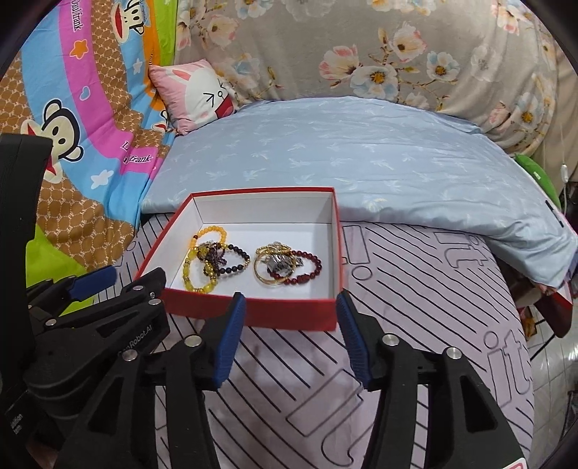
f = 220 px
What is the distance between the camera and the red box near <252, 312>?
20.6 cm

